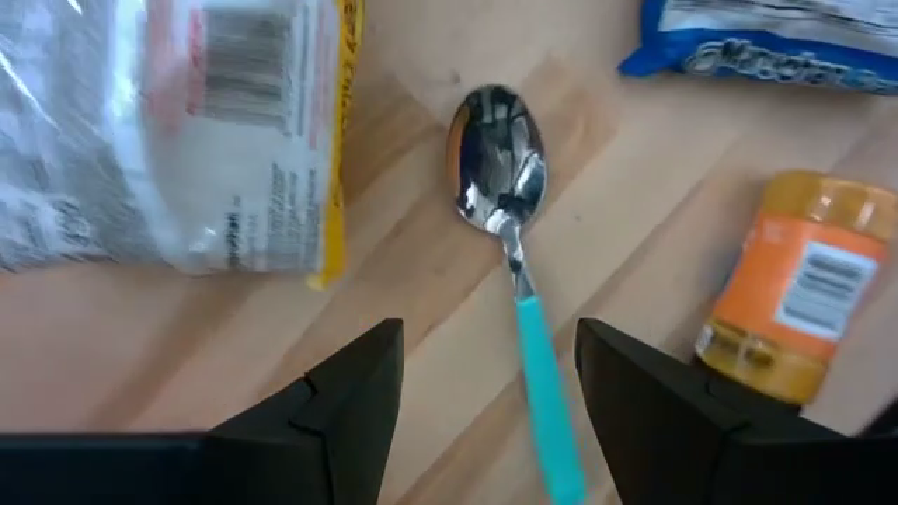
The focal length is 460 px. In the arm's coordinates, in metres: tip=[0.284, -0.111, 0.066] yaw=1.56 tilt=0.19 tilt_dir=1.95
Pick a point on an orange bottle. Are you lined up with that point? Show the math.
Orange bottle: pixel (793, 282)
Where the gripper would land: (443, 251)
Error right in the picture ≈ 0.129 m
Error up in the picture ≈ -0.009 m
Picture right, in the arm's axes = (cos(yaw), sin(yaw)) = (cos(1.56), sin(1.56)) = (0.011, 1.000)
Picture up, in the arm's axes = (-sin(yaw), cos(yaw)) = (-1.000, 0.011)
Move = error right × picture right + error up × picture up = 0.129 × (0.011, 1.000) + (-0.009) × (-1.000, 0.011) = (0.010, 0.129) m
Target = tip + move = (0.284, -0.111) + (0.010, 0.129) = (0.294, 0.018) m
Length of the move = √(0.010² + 0.129²) = 0.129 m
Lined up (within 0.02 m)? 0.129 ≥ 0.02, so no
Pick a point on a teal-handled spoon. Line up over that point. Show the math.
Teal-handled spoon: pixel (512, 251)
Where the gripper would land: (443, 251)
Error right in the picture ≈ 0.028 m
Error up in the picture ≈ -0.001 m
Picture right, in the arm's axes = (cos(yaw), sin(yaw)) = (cos(1.56), sin(1.56)) = (0.011, 1.000)
Picture up, in the arm's axes = (-sin(yaw), cos(yaw)) = (-1.000, 0.011)
Move = error right × picture right + error up × picture up = 0.028 × (0.011, 1.000) + (-0.001) × (-1.000, 0.011) = (0.001, 0.028) m
Target = tip + move = (0.284, -0.111) + (0.001, 0.028) = (0.285, -0.083) m
Length of the move = √(0.001² + 0.028²) = 0.028 m
Lined up before moving (within 0.02 m)? 0.028 ≥ 0.02, so no
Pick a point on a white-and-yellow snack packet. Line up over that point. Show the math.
White-and-yellow snack packet: pixel (170, 128)
Where the gripper would land: (443, 251)
Error right in the picture ≈ -0.078 m
Error up in the picture ≈ 0.048 m
Picture right, in the arm's axes = (cos(yaw), sin(yaw)) = (cos(1.56), sin(1.56)) = (0.011, 1.000)
Picture up, in the arm's axes = (-sin(yaw), cos(yaw)) = (-1.000, 0.011)
Move = error right × picture right + error up × picture up = -0.078 × (0.011, 1.000) + 0.048 × (-1.000, 0.011) = (-0.049, -0.077) m
Target = tip + move = (0.284, -0.111) + (-0.049, -0.077) = (0.235, -0.188) m
Length of the move = √((-0.049)² + (-0.077)²) = 0.091 m
Lined up before moving (within 0.02 m)? 0.091 ≥ 0.02, so no
